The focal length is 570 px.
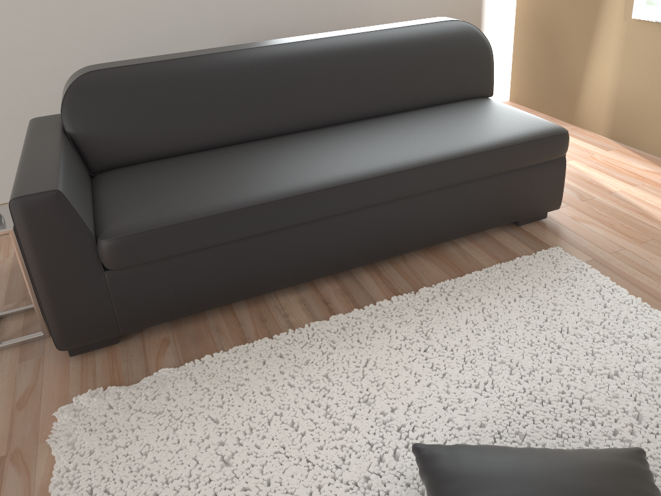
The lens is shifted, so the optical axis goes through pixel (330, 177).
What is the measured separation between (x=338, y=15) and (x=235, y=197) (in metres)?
1.96

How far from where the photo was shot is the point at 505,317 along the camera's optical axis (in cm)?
202

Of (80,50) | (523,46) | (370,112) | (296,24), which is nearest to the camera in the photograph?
(370,112)

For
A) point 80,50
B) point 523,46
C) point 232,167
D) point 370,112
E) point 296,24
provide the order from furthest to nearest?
point 523,46 → point 296,24 → point 80,50 → point 370,112 → point 232,167

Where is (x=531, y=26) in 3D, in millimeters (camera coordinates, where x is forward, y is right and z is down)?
(4001, 1416, -1062)

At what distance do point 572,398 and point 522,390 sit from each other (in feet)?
0.46

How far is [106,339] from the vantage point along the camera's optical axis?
202cm

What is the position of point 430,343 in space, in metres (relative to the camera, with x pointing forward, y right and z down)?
(1.92, 0.34, 0.56)

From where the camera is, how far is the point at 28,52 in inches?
119

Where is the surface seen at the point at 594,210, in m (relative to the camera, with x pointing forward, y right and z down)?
(2.75, 1.28, 0.16)

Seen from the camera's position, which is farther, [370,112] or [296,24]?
[296,24]

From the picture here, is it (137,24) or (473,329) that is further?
(137,24)

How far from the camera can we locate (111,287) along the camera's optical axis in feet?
6.37

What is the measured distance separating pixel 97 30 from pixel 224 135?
120 centimetres

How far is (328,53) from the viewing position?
8.82 feet

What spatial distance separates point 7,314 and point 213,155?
1.03 metres

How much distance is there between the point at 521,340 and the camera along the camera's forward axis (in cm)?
191

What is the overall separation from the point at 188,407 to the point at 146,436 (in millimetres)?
141

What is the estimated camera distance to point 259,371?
185 cm

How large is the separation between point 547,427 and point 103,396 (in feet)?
4.40

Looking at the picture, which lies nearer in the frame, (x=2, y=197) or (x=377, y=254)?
(x=377, y=254)

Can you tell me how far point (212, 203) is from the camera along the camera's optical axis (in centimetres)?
201

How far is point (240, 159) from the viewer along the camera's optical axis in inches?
92.4
